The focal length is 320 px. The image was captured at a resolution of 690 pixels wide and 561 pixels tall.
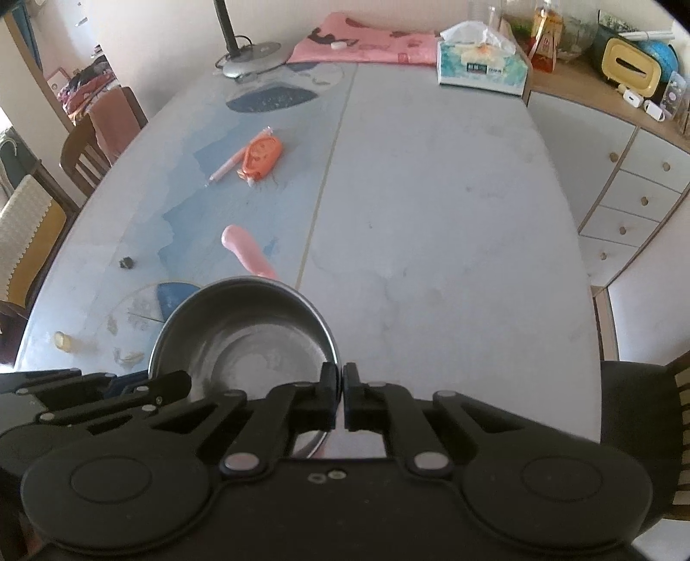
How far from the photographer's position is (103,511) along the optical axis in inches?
1.31

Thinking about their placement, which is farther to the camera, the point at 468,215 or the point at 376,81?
the point at 376,81

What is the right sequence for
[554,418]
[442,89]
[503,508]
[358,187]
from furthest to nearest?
[442,89], [358,187], [554,418], [503,508]

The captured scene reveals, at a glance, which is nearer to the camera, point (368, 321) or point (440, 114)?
point (368, 321)

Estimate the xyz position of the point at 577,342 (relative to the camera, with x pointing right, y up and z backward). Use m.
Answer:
(0.228, -0.046, -0.243)

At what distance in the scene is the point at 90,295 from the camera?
1.140 ft

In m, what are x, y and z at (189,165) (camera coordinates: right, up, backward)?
(-0.234, 0.202, -0.436)

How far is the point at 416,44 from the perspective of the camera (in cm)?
52.7

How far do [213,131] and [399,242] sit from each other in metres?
0.394

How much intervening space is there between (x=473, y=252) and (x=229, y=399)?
28.3cm

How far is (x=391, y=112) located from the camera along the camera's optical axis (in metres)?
0.430

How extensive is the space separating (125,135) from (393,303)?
43.87 inches

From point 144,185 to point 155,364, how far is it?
1.344ft

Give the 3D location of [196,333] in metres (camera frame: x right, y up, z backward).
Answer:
(-0.087, -0.024, -0.182)

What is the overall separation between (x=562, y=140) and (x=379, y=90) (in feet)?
1.316

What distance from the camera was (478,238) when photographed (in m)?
0.309

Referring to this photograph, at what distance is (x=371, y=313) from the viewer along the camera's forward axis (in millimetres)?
288

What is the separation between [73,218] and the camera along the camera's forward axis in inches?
56.66

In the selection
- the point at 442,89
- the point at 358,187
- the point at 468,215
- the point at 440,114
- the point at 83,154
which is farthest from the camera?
the point at 83,154

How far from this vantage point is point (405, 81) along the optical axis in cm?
47.9

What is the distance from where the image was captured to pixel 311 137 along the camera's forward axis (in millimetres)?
421

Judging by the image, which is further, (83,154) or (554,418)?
(83,154)

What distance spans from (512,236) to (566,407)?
0.604 ft
